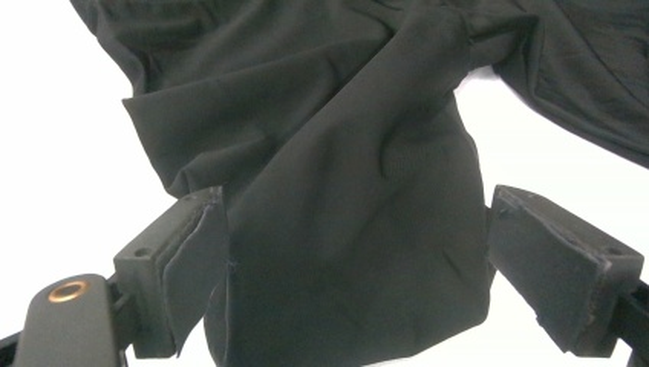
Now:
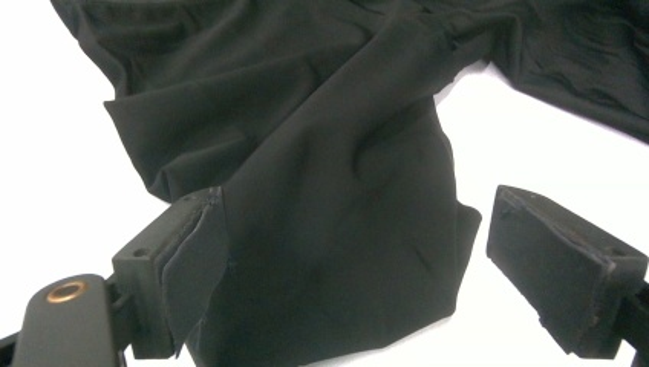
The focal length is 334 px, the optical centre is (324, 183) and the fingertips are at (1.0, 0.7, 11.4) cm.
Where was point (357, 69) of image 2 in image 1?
[379, 67]
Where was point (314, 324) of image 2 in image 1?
[340, 329]
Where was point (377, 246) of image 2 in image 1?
[403, 250]
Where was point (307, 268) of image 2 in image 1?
[330, 270]
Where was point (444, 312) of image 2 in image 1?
[475, 319]
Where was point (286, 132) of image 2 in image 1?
[308, 131]
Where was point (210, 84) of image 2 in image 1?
[228, 81]
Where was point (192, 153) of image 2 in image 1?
[211, 153]
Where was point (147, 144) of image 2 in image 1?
[166, 143]
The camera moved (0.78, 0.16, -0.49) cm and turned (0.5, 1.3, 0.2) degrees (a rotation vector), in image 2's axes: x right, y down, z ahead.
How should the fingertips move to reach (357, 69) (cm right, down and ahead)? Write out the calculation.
In image 1: (379, 67)
Lens distortion: small
Corrected for the turn = (379, 67) rotated by (-0.5, -1.3, -0.2) degrees = (371, 70)
Shift in x = 371 − 357 = 14 px
Pixels from centre = 371 − 324 = 47 px
Depth = (focal length × move right − pixels from centre × move ahead) / shift = (334 × 0.78 − 47 × (-0.49)) / 14 = (260.52 − (-23.03)) / 14 = 283.55 / 14 = 20.3 cm
Right of the camera = (x − centre x) × depth / focal length = (357 − 324) × 20.3 / 334 = 2.0 cm
Down from the camera = (y − centre y) × depth / focal length = (69 − 183) × 20.3 / 334 = -6.9 cm
Offset = (right, down, depth) − fingertips = (2.0, -6.9, 20.3) − (1.0, 0.7, 11.4) = (1.0, -7.6, 8.9) cm
Is that point where the fingertips would close? no
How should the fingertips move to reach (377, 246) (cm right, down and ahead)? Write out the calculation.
In image 1: (403, 250)
Lens distortion: small
Corrected for the turn = (403, 250) rotated by (-0.5, -1.3, -0.2) degrees = (395, 252)
Shift in x = 395 − 377 = 18 px
Pixels from centre = 395 − 324 = 71 px
Depth = (focal length × move right − pixels from centre × move ahead) / shift = (334 × 0.78 − 71 × (-0.49)) / 18 = (260.52 − (-34.79)) / 18 = 295.31 / 18 = 16.4 cm
Right of the camera = (x − centre x) × depth / focal length = (377 − 324) × 16.4 / 334 = 2.6 cm
Down from the camera = (y − centre y) × depth / focal length = (246 − 183) × 16.4 / 334 = 3.1 cm
Offset = (right, down, depth) − fingertips = (2.6, 3.1, 16.4) − (1.0, 0.7, 11.4) = (1.6, 2.4, 5.0) cm
Is that point where the fingertips would close? no
